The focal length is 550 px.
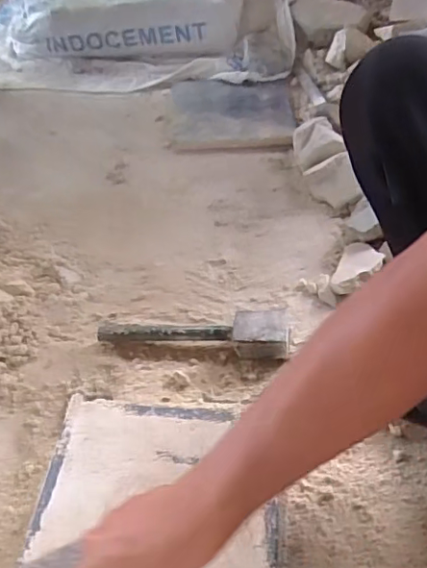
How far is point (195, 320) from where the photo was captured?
2.655 feet

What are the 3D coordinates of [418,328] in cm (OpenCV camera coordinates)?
(11.5, 2.5, 30.5)

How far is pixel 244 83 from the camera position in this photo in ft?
3.93

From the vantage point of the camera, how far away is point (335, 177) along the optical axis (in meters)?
0.94

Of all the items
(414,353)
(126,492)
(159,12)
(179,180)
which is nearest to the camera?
(414,353)

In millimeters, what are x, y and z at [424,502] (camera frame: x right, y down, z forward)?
(239, 247, 619)

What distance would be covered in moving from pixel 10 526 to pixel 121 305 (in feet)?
1.06

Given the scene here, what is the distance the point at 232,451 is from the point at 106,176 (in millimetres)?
767

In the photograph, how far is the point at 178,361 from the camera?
29.79 inches

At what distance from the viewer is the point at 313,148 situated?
0.98 metres

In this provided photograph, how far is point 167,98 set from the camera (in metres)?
1.18

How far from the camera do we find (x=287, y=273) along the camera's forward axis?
861 millimetres

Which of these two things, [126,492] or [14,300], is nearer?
[126,492]

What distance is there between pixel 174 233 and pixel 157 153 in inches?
8.67

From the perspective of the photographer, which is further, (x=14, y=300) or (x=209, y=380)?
(x=14, y=300)

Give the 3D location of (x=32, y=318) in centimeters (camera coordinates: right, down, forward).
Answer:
(-26.0, 4.9, 82.2)

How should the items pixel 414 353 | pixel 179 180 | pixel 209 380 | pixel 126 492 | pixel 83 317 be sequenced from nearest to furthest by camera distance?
pixel 414 353
pixel 126 492
pixel 209 380
pixel 83 317
pixel 179 180

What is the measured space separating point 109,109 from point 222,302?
571 mm

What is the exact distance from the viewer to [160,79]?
4.057 feet

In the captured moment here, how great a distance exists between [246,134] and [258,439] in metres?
0.83

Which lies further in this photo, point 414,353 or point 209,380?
point 209,380

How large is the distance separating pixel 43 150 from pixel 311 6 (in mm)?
752

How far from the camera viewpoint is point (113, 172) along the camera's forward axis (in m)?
1.03
